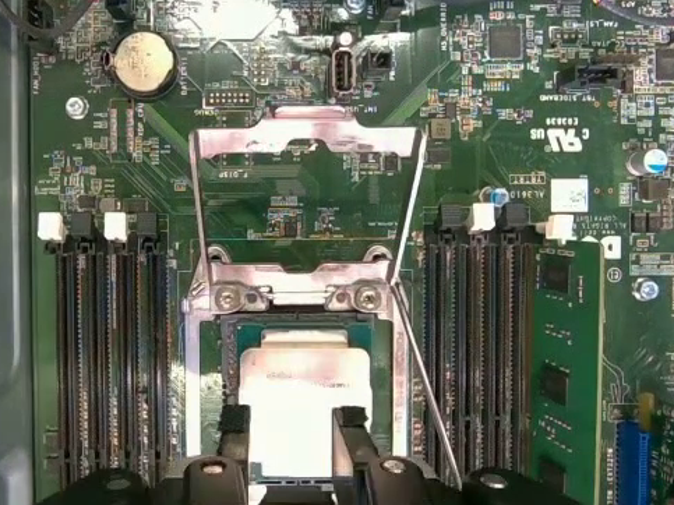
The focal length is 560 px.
**Ignore everything else; how wide is the coin battery at column 143, row 64?**
I'd estimate 22mm.

**How much distance lies between the cpu cover at column 310, row 136 and the coin battery at column 143, row 64, point to point?**
That's roughly 60mm.

